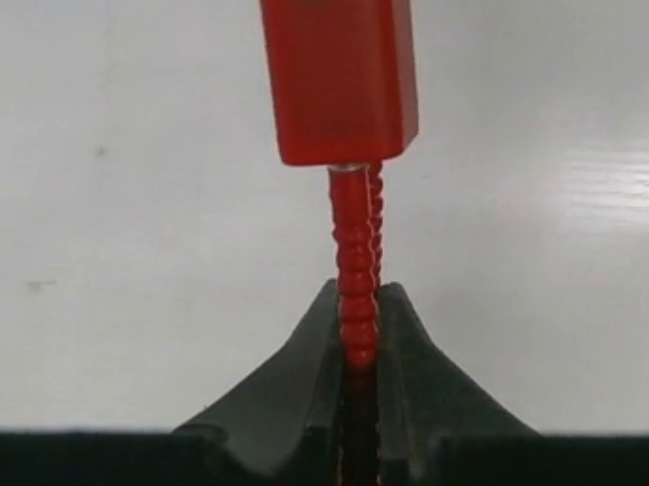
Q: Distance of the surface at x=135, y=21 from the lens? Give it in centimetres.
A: I'd estimate 27.8 cm.
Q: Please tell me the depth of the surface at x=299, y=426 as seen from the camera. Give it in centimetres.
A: Roughly 7.9 cm from the viewpoint.
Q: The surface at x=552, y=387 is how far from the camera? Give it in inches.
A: It's about 8.4 in away.
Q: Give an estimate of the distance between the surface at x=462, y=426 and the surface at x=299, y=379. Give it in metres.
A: The distance is about 0.024 m.
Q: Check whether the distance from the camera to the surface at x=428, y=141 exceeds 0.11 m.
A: yes
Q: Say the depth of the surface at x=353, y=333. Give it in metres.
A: The depth is 0.108 m.
